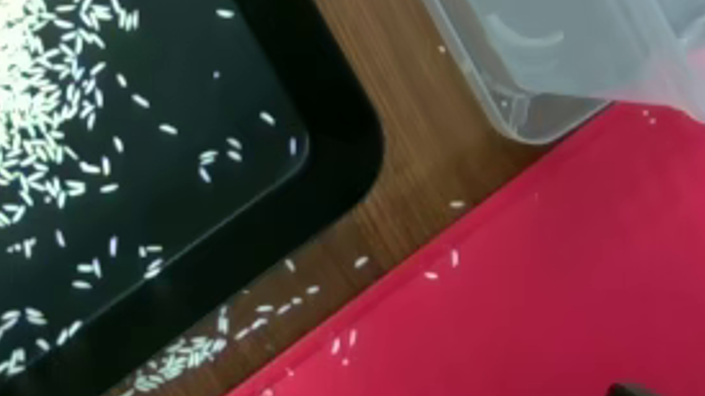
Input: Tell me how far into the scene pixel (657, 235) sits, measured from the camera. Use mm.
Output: 424 millimetres.
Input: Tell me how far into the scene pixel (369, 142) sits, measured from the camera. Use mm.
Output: 312 millimetres.
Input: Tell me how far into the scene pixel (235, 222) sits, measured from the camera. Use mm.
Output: 324 millimetres.
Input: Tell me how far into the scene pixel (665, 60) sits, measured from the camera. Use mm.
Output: 282 millimetres.
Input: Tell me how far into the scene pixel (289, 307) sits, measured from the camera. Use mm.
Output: 341 millimetres.
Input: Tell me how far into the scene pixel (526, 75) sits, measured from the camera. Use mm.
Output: 365 millimetres.
